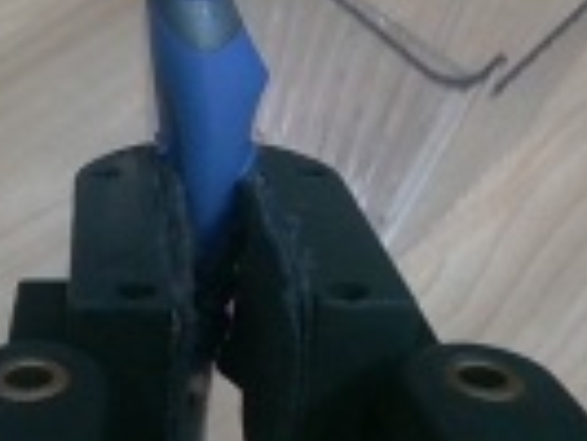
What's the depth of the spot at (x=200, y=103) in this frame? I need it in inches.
3.8 in

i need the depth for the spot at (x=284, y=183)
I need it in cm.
10.1 cm

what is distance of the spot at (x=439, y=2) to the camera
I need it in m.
0.323 m

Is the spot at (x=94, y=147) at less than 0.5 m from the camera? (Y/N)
Y

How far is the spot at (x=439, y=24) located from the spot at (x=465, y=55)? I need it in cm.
1.3 cm

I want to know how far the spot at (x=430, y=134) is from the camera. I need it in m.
0.201 m

